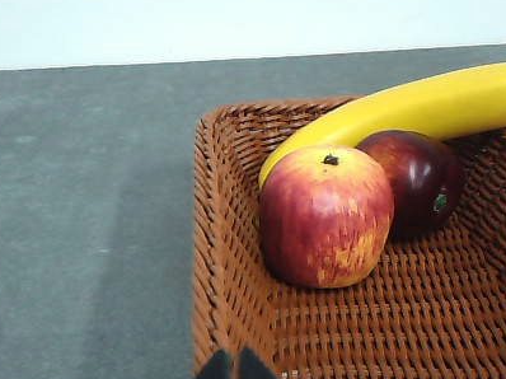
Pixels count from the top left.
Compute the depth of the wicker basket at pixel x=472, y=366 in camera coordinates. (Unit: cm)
26.7 centimeters
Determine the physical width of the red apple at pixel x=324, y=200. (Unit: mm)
67 millimeters
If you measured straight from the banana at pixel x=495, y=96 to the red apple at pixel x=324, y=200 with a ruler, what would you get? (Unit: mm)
137 millimeters
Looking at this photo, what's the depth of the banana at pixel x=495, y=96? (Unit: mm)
335 millimeters
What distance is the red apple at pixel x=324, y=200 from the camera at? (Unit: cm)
27.8 centimeters
